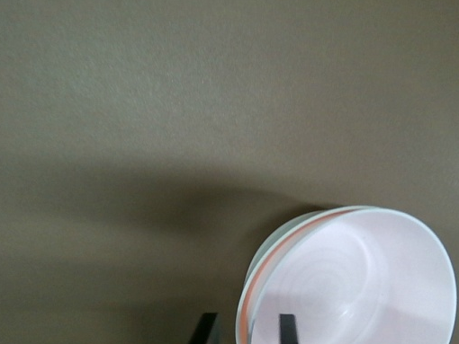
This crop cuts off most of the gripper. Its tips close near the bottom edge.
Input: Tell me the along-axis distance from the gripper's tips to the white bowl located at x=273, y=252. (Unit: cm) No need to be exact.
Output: 2 cm.
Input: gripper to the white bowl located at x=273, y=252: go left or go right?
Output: Right.
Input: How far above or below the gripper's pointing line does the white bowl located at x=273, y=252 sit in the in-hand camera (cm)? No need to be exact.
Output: Up 3 cm.
